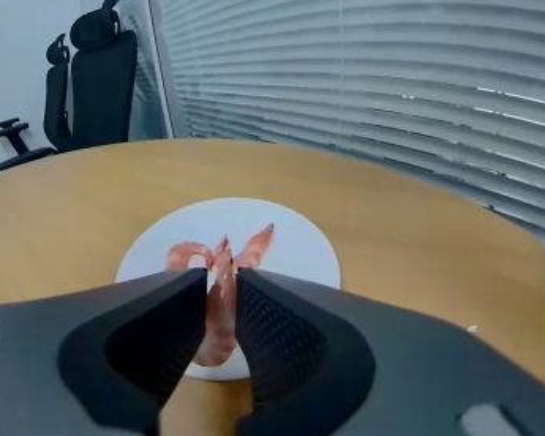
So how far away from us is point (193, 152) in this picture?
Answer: 34.5cm
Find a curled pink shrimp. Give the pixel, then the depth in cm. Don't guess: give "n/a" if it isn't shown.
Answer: (184, 255), 17.2cm
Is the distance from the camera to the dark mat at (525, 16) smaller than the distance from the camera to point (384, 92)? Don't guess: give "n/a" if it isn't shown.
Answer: n/a
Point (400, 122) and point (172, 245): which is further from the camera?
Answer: point (400, 122)
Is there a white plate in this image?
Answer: yep
